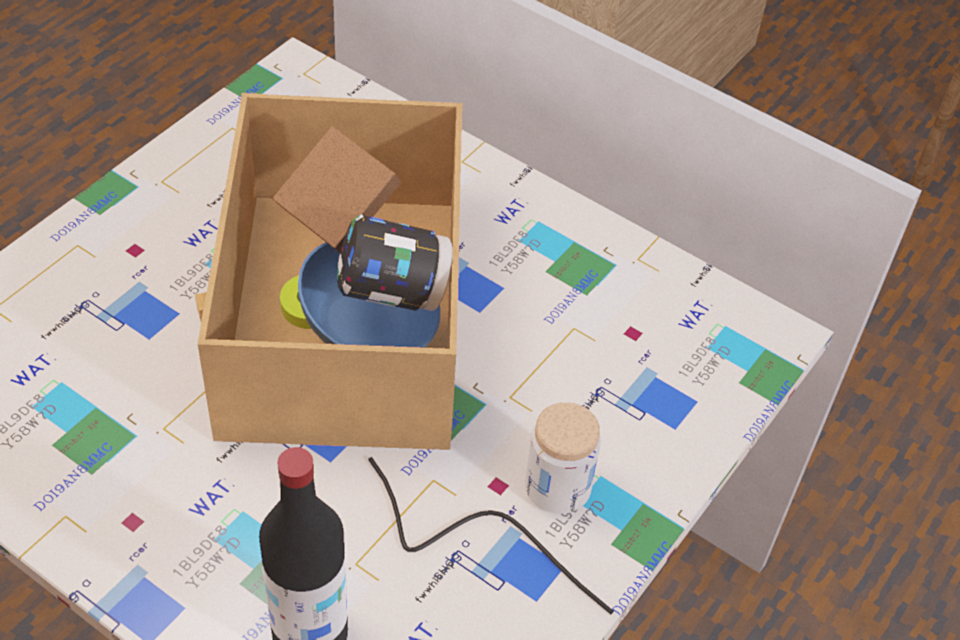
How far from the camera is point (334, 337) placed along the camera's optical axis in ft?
5.072

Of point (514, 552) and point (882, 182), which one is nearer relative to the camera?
point (514, 552)

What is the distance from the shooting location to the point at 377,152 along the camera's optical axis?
66.87 inches

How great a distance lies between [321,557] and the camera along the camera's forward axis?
3.993ft

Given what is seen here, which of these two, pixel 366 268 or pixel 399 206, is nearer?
pixel 366 268

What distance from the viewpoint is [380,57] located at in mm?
2046

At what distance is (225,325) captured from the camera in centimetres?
153.4

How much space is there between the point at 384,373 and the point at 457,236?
181 millimetres

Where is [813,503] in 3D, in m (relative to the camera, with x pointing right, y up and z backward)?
(0.567, -0.312, -2.363)

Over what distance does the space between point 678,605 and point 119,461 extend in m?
1.057

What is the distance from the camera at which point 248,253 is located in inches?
66.88

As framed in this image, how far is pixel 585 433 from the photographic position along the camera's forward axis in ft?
4.647

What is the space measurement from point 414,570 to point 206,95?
5.748ft

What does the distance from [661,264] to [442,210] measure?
0.284 meters

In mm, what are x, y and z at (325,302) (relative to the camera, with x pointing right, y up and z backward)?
(-175, 20, -1569)

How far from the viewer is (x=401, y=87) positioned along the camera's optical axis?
6.757ft

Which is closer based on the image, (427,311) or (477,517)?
(477,517)
